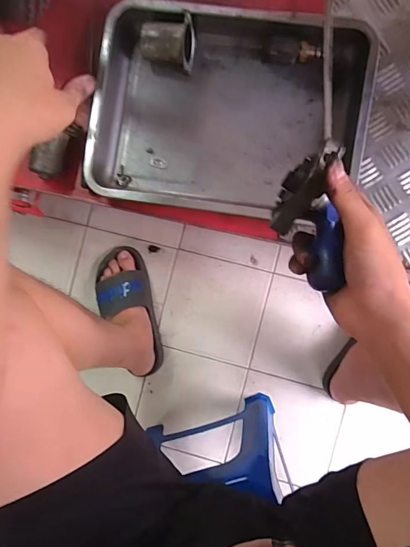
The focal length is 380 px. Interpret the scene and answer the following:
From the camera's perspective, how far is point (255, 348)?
76.3 cm

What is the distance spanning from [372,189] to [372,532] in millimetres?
438

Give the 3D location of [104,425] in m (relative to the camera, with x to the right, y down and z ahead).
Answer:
(-0.103, 0.156, 0.384)

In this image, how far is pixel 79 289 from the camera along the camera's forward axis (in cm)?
78.9

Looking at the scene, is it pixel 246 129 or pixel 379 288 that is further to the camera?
pixel 246 129

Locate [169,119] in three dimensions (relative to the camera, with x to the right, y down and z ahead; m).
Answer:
(-0.056, -0.243, 0.598)

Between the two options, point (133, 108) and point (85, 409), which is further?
point (133, 108)

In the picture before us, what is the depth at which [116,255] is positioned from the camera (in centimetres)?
76.7

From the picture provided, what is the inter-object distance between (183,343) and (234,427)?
0.655 feet

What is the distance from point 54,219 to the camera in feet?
2.638

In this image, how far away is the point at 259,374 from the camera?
76.0cm

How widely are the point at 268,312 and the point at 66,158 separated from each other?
0.463 m

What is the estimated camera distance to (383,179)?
22.41 inches

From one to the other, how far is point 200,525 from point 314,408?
403 mm

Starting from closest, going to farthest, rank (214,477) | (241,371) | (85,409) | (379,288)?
(379,288) → (85,409) → (214,477) → (241,371)

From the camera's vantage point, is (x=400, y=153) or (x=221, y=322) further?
(x=221, y=322)

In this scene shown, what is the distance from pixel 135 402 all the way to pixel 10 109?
649 millimetres

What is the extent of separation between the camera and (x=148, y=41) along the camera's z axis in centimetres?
54.7

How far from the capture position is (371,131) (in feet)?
1.885

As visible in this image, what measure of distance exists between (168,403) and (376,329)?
579 millimetres

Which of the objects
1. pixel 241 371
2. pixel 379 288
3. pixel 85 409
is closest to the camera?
pixel 379 288

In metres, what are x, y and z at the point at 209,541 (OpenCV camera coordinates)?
(0.005, 0.289, 0.401)

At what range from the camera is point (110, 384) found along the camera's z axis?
0.754m
